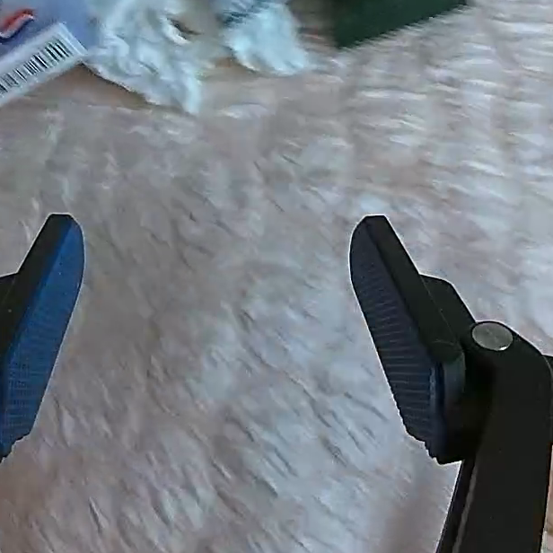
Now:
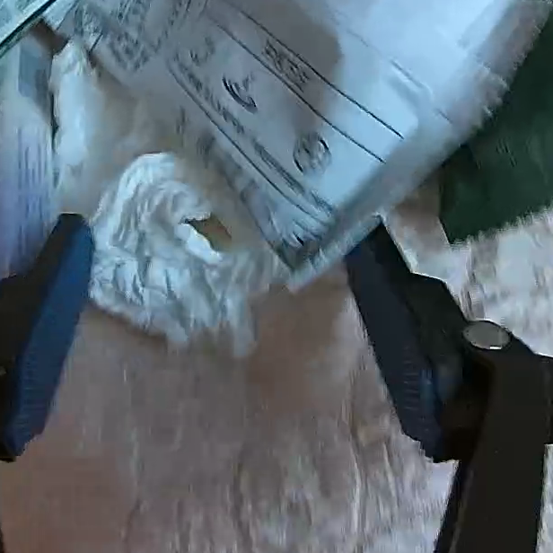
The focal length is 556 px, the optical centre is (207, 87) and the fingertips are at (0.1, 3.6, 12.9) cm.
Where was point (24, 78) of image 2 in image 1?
out of view
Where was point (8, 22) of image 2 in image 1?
out of view
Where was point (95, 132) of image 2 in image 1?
out of view
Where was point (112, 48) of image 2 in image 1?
out of view
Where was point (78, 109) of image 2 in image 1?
out of view
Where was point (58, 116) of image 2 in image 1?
out of view
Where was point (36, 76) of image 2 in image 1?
out of view
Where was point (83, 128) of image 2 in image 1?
out of view
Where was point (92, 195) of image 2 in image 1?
[107, 4]
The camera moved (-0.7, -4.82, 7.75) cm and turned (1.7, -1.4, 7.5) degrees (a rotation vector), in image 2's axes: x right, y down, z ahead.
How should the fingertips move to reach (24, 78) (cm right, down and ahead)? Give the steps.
In image 1: out of view, so can't triangulate
Depth by eye ≈ 15.9 cm
Right of the camera ≈ -5.4 cm
Down from the camera ≈ -0.3 cm
Offset = (right, down, depth) - fingertips = (-5.4, -0.3, 15.9) - (0.1, 3.6, 12.9) = (-5.5, -3.9, 3.0) cm
If I closed now, would that point be between the fingertips? no
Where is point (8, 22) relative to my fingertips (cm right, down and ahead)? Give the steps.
In image 1: out of view, so can't triangulate
Depth by eye ≈ 15.8 cm
Right of the camera ≈ -6.0 cm
Down from the camera ≈ -1.9 cm
Offset = (right, down, depth) - fingertips = (-6.0, -1.9, 15.8) - (0.1, 3.6, 12.9) = (-6.1, -5.5, 2.9) cm
If I closed now, would that point be between the fingertips? no
